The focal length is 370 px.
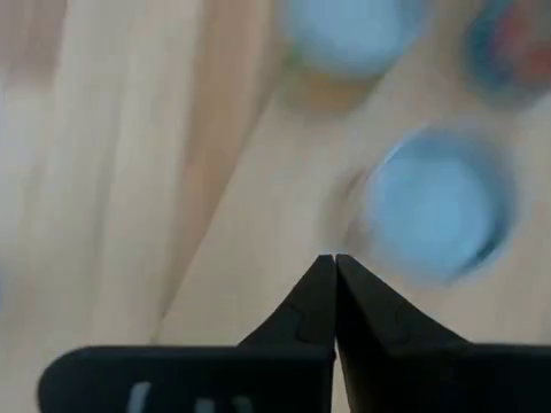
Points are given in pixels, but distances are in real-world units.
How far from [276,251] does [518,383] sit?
0.559ft

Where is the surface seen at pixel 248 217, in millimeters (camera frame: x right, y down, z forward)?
(-14, 6, 202)

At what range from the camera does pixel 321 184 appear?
0.676ft

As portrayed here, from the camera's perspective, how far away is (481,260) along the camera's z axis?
0.675 ft

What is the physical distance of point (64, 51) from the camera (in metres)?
0.25

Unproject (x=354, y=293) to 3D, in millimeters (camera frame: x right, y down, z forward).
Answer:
(17, 18, 78)

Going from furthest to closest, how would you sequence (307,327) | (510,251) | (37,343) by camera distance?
(37,343), (510,251), (307,327)

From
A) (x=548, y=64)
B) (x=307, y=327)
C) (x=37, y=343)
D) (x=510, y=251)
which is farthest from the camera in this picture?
(x=37, y=343)

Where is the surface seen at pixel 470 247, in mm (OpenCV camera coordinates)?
(111, 23, 206)

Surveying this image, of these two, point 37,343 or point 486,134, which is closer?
point 486,134

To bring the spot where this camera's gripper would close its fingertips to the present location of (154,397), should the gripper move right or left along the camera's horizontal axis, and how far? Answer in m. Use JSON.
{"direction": "left", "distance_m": 0.028}

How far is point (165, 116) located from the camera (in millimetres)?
250

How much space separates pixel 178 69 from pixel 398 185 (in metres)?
0.16

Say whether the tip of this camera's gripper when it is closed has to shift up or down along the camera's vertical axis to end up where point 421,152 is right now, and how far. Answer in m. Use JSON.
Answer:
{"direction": "up", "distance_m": 0.050}

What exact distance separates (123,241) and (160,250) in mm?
24

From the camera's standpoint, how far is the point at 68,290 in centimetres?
23.8

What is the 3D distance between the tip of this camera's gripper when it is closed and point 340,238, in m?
0.10

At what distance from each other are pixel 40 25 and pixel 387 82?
0.747 feet

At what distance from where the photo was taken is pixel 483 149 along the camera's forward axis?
0.695ft

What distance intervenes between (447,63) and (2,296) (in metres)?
0.30

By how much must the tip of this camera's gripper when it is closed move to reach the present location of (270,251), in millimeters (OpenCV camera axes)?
(-19, 6, 93)

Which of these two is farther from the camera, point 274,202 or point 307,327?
point 274,202

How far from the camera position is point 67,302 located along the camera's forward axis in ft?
0.78

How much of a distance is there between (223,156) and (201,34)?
3.37 inches

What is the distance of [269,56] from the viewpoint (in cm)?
25.6

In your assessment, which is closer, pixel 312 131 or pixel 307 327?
pixel 307 327

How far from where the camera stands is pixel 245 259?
200mm
